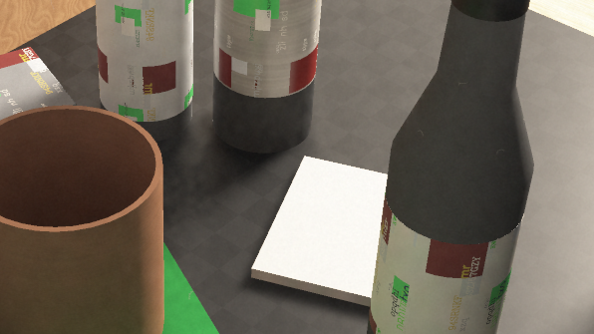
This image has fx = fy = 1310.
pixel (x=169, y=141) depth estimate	0.78 meters
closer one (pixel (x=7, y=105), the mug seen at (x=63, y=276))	the mug seen at (x=63, y=276)
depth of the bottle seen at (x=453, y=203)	0.53 meters
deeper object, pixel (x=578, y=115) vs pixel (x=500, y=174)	pixel (x=578, y=115)
